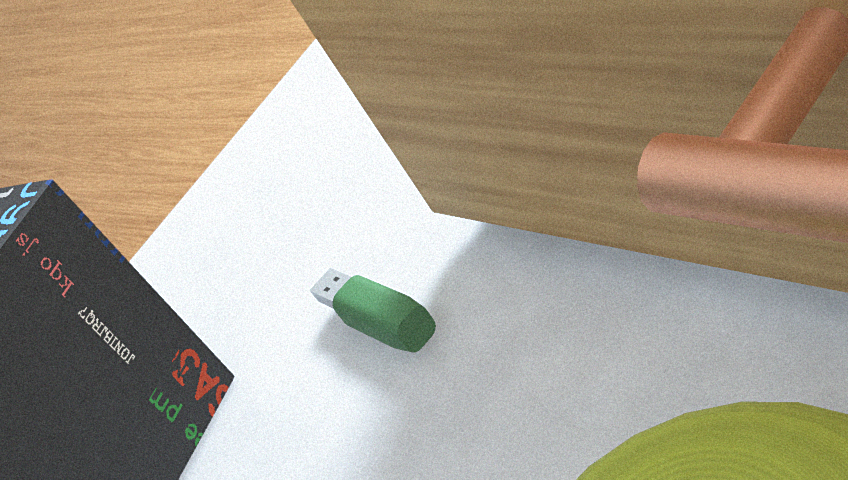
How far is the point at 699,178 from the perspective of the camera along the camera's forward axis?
0.143m

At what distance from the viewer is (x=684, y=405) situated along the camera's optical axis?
0.706ft

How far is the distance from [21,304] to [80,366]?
2.0cm

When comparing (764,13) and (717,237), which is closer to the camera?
(764,13)

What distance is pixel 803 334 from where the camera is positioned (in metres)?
0.213

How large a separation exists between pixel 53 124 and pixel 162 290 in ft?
8.591

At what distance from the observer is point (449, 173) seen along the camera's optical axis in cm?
25.9

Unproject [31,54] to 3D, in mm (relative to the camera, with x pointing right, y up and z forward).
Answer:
(-1134, 536, 3279)

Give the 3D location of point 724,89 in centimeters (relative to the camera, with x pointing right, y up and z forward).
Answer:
(4.8, 2.4, 18.0)

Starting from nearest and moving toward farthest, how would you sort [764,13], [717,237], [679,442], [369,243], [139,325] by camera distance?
[679,442] → [764,13] → [717,237] → [139,325] → [369,243]

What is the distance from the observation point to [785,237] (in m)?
0.200

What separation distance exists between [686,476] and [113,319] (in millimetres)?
166

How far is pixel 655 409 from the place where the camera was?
0.715 ft

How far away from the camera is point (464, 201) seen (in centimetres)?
26.6

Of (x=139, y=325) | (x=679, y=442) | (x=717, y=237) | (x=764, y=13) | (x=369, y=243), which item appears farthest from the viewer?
(x=369, y=243)

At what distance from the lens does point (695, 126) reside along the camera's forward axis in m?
0.192

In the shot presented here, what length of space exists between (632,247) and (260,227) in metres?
0.137

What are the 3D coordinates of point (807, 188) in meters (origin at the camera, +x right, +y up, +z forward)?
(0.045, 0.006, 0.132)

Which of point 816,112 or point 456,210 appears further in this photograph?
point 456,210

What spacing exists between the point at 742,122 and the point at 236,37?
256.4cm

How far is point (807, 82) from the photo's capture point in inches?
5.87

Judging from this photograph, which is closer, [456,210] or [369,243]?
[456,210]

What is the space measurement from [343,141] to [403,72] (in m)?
0.114
